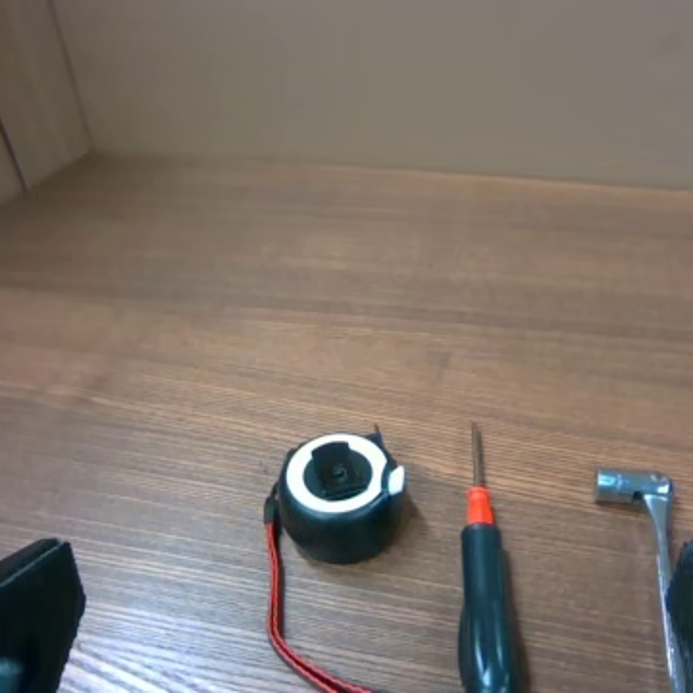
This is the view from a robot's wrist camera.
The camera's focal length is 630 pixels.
| the round black tape reel span across | 5.4 cm |
| distance between the round black tape reel @ column 343, row 478 and the screwdriver @ column 487, row 663 | 9.4 cm |
